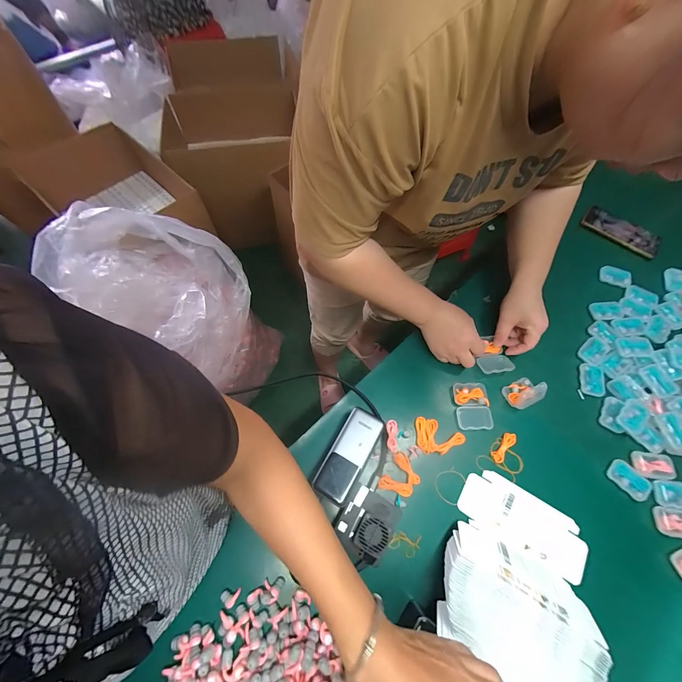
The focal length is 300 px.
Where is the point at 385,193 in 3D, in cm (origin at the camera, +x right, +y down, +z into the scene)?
(4.8, -15.9, 32.3)

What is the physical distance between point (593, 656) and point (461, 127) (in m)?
0.578

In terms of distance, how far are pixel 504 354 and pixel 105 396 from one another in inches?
22.41

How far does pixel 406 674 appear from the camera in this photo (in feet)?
0.747

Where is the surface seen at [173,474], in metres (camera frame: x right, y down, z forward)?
(-0.115, 0.092, 0.206)

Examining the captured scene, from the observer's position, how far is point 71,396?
0.136 meters

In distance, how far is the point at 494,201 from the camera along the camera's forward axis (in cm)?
41.4

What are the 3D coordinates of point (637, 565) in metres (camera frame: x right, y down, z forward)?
(0.421, 0.320, 0.425)

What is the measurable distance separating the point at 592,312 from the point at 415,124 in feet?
1.820

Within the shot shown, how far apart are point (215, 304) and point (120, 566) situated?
0.699m

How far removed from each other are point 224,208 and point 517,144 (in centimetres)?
134.6

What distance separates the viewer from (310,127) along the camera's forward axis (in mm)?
291

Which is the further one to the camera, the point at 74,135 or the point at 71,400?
the point at 74,135

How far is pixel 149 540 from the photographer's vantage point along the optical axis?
221mm

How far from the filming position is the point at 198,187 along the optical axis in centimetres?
130.2

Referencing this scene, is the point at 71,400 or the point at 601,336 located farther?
the point at 601,336

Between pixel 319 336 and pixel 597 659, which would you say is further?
pixel 319 336

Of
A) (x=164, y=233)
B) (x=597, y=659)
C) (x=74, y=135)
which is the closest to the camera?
(x=597, y=659)

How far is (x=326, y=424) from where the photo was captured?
476 mm

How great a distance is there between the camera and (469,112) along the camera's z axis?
10.89 inches

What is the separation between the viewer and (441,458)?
0.474m

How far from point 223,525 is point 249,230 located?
1.392 meters

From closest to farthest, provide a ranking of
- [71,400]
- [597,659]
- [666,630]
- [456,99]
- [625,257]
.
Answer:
[71,400] < [456,99] < [597,659] < [666,630] < [625,257]
